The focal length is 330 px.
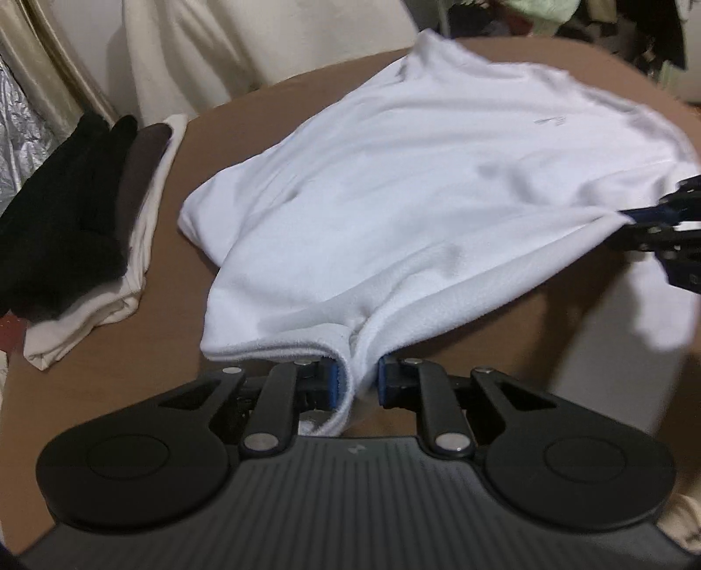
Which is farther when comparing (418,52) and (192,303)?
(418,52)

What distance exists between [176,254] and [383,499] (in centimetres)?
37.7

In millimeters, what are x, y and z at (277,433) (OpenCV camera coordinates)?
(-17, 34, 65)

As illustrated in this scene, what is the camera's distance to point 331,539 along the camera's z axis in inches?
1.51

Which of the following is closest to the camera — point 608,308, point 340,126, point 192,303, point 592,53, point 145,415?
point 145,415

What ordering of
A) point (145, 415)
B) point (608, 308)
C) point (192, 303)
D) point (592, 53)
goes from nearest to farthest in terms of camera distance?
point (145, 415) → point (608, 308) → point (192, 303) → point (592, 53)

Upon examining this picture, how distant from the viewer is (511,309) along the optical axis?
0.226 metres

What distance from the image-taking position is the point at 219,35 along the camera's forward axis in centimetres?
56.4

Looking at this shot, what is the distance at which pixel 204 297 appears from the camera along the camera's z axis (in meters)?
0.299

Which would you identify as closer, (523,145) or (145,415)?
(145,415)

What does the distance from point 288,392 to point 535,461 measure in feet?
0.208

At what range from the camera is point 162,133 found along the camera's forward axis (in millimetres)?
487

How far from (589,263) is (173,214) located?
1.595 feet

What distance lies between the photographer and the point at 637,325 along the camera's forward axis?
0.189 meters

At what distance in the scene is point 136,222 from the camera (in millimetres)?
378

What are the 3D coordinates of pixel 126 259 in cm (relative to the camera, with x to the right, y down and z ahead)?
(-26.8, -2.4, 31.5)

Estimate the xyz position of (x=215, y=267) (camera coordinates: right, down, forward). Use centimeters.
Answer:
(-14.6, -1.3, 31.8)

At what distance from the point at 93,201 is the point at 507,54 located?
76.0cm

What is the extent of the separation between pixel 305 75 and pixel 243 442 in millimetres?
706

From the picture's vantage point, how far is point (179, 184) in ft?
1.443

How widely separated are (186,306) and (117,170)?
268 millimetres

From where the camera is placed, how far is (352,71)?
54.2 cm

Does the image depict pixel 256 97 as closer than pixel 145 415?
No
